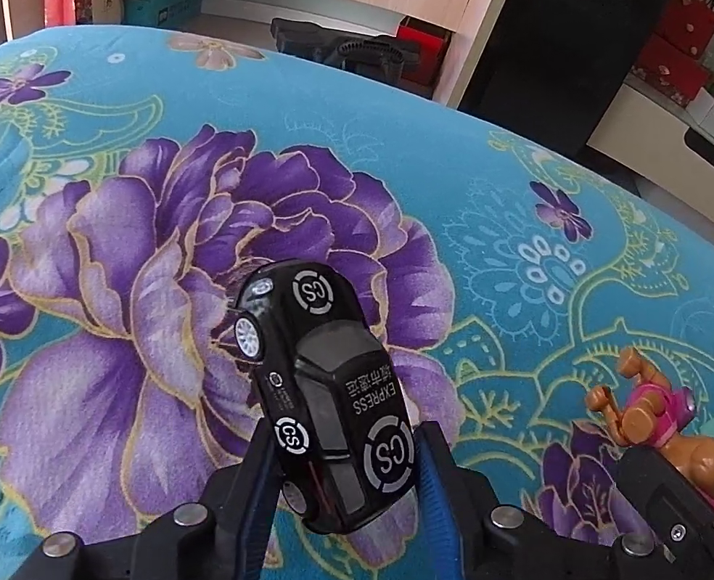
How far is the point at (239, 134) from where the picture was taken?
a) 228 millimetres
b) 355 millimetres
a) 228 millimetres
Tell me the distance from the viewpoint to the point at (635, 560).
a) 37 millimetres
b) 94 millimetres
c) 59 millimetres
c) 59 millimetres
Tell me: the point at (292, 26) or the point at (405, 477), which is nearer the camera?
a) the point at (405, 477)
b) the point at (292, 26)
a) the point at (405, 477)
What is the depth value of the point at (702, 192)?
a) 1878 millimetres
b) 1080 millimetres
b) 1080 millimetres
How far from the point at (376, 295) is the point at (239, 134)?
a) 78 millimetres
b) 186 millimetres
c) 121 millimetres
c) 121 millimetres
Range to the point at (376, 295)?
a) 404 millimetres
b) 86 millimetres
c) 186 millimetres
c) 186 millimetres
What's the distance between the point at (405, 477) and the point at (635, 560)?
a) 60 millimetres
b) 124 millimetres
a) 60 millimetres
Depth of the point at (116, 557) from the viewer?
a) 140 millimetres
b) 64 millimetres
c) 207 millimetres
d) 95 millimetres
b) 64 millimetres
